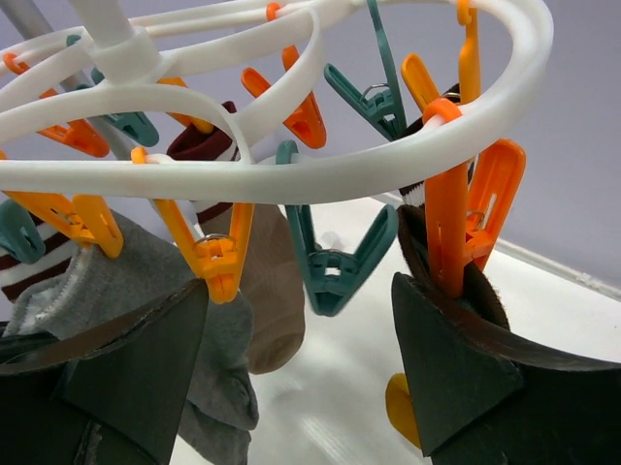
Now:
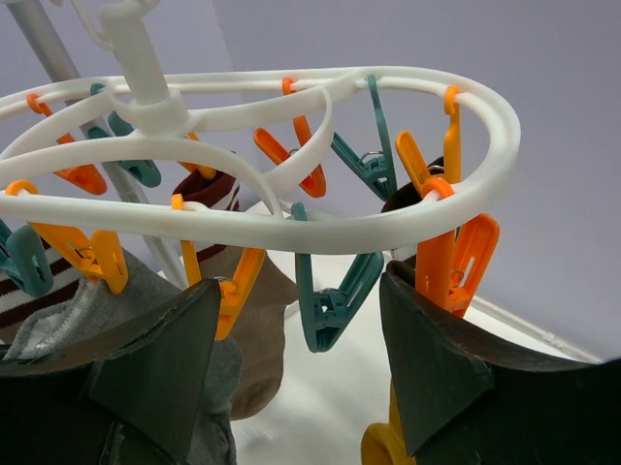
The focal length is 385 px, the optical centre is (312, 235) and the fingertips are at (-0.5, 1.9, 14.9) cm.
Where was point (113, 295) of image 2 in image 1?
[110, 260]
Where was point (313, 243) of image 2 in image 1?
[285, 190]
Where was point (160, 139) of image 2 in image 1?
[129, 87]
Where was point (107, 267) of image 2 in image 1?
[97, 231]
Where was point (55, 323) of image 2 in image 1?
[51, 296]
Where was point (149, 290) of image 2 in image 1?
[148, 251]
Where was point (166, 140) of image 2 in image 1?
[135, 88]
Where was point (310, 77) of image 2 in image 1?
[299, 1]
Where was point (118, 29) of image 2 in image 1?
out of view
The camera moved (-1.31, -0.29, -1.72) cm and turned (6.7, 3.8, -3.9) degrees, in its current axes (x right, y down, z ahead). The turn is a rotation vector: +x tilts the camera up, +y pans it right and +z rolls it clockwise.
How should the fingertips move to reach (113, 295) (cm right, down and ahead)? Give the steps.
Match in image 1: (110, 260)
Lens distortion: small
Corrected for the turn = (110, 260) rotated by (-6.7, -3.8, 3.9) degrees = (70, 292)
Disparity in x = 70 − 113 = -43 px
Pixels from centre = 70 − 312 = -242 px
Depth = (focal length × move right − pixels from centre × move ahead) ÷ disparity = (385 × (-1.31) − (-242) × (-1.72)) ÷ (-43) = (-504.35 − 416.24) ÷ (-43) = -920.59 ÷ (-43) = 21.4 cm
Right of the camera ≈ -11.2 cm
Down from the camera ≈ 3.4 cm
From the fingertips = (right, down, depth) − fingertips = (-11.2, 3.4, 21.4) − (-0.5, 1.9, 14.9) = (-10.7, 1.5, 6.5) cm
Between the fingers? no
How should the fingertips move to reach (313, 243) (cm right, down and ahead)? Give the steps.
Match in image 1: (285, 190)
Lens distortion: small
Corrected for the turn = (285, 190) rotated by (-6.7, -3.8, 3.9) degrees = (261, 232)
Disparity in x = 261 − 313 = -52 px
Pixels from centre = 261 − 312 = -51 px
Depth = (focal length × move right − pixels from centre × move ahead) ÷ disparity = (385 × (-1.31) − (-51) × (-1.72)) ÷ (-52) = (-504.35 − 87.72) ÷ (-52) = -592.07 ÷ (-52) = 11.4 cm
Right of the camera = (x − centre x) × depth ÷ focal length = (313 − 312) × 11.4 ÷ 385 = 0.0 cm
Down from the camera = (y − centre y) × depth ÷ focal length = (243 − 235) × 11.4 ÷ 385 = 0.2 cm
From the fingertips = (right, down, depth) − fingertips = (0.0, 0.2, 11.4) − (-0.5, 1.9, 14.9) = (0.5, -1.7, -3.5) cm
Between the fingers? no
